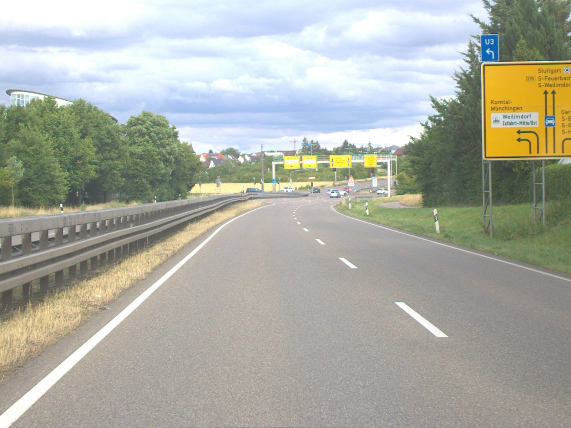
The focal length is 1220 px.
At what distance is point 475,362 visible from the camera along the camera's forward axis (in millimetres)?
11108

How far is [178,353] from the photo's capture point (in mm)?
11498

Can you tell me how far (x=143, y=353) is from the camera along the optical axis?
1163cm

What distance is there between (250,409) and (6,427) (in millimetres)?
1696

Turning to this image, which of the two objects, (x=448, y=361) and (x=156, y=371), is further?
(x=448, y=361)

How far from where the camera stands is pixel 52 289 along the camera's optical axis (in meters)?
18.0

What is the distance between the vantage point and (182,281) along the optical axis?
2086 cm

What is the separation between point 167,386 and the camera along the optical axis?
9.64 meters

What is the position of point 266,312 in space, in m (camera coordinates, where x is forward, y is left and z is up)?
(15.49, 0.25, -1.24)

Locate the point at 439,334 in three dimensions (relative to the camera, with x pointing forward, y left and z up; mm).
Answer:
(13255, -1671, -1292)

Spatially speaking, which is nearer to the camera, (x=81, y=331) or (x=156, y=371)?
(x=156, y=371)

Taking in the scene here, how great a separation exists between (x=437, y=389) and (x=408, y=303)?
7.26 meters

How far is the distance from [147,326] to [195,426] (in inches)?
237

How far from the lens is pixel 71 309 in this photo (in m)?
14.7

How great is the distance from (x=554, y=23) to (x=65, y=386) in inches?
2653

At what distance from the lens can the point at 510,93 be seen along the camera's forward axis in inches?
1621

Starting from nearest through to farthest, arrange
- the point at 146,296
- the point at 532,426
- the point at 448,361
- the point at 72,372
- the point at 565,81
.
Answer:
the point at 532,426 < the point at 72,372 < the point at 448,361 < the point at 146,296 < the point at 565,81

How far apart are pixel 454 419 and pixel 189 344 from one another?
14.7 ft

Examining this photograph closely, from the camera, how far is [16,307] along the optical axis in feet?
49.8

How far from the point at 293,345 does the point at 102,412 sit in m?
3.99

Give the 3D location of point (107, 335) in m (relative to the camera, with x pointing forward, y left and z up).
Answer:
(12.92, 1.88, -1.28)

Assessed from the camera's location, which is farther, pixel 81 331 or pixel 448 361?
pixel 81 331

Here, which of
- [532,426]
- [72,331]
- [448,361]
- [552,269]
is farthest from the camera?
[552,269]
